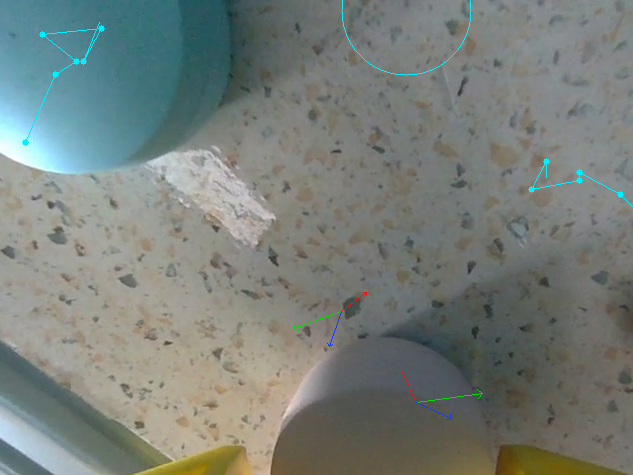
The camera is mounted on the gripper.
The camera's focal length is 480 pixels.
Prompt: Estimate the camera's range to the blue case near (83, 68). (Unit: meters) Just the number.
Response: 0.063

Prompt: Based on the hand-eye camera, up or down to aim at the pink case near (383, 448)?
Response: up

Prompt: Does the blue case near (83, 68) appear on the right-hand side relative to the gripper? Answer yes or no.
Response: No.

